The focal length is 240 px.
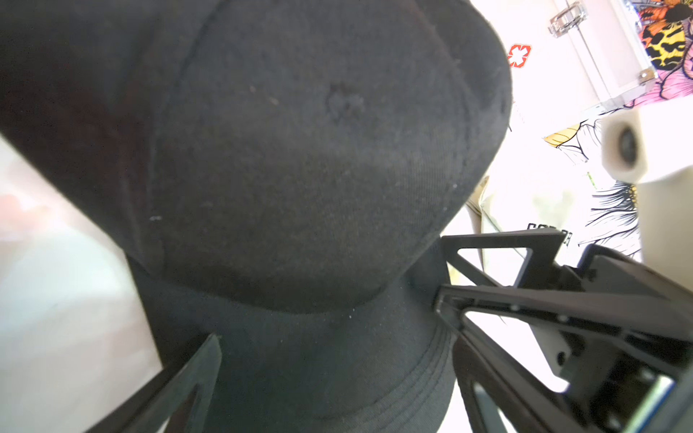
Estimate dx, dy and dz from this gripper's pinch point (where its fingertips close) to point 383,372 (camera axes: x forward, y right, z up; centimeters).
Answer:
(3.0, 2.3, -2.8)

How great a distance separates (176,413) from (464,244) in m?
0.19

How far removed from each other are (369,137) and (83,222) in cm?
12.0

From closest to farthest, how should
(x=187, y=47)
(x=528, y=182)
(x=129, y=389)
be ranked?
(x=187, y=47) → (x=129, y=389) → (x=528, y=182)

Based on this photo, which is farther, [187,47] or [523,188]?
[523,188]

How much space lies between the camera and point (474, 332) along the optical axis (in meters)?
0.12

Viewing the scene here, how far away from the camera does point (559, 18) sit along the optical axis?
0.36 m

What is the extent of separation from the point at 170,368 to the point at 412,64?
0.351ft

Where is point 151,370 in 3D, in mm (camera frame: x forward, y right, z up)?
(99, -76, -62)

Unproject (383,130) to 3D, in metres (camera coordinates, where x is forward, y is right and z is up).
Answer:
(0.063, 0.012, 0.019)

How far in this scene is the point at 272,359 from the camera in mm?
103

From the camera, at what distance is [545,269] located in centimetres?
17.4

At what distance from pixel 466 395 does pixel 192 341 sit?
0.10 m

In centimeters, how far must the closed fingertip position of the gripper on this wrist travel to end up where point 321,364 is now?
2.4

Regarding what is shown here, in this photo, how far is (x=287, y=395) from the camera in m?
0.10

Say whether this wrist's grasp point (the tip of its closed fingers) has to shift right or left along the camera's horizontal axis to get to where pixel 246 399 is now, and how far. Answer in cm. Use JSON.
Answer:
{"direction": "left", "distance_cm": 3.6}

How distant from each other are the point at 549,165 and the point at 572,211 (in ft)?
0.17

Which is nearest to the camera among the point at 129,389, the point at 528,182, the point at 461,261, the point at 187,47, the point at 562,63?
the point at 187,47

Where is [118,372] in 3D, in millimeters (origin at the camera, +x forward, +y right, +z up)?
(93, -85, -59)

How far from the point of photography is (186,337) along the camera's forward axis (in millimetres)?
96

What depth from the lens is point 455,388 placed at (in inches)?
7.18

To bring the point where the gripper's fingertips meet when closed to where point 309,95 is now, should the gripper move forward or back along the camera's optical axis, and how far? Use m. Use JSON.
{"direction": "back", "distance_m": 0.037}

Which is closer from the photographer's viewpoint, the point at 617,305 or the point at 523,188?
the point at 617,305

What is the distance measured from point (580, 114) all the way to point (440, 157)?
1.556 ft

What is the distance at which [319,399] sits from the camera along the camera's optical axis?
10.7 centimetres

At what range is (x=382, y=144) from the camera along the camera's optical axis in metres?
0.06
